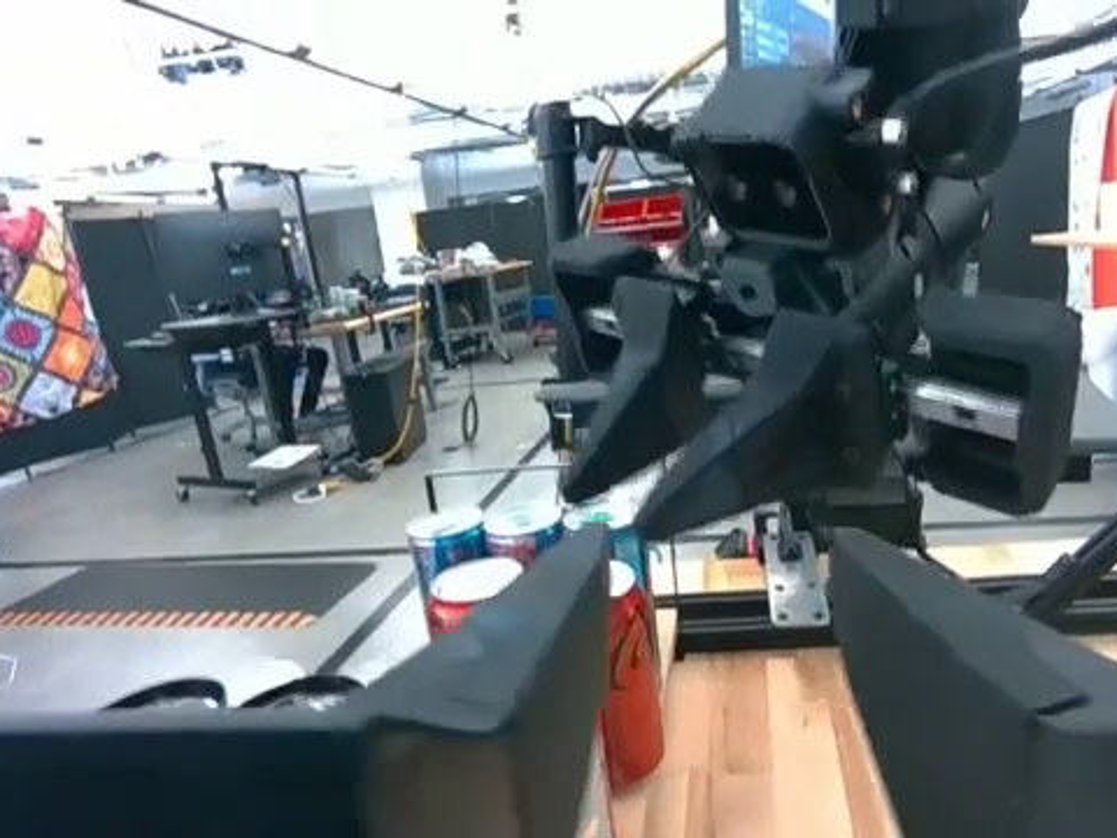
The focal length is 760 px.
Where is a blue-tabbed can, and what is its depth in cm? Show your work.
Position in the image: (447, 534)
Endpoints: (415, 559), (485, 541)
Size in the image = sqrt((485 - 415)^2 + (559 - 541)^2) = 72 px
Actual size: about 4.7 cm
Depth = focal length * actual size / size in the image = 760 * 4.7 / 72 = 49.6 cm
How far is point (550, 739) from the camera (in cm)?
6.9
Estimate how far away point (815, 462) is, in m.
0.230
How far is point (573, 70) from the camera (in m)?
5.283
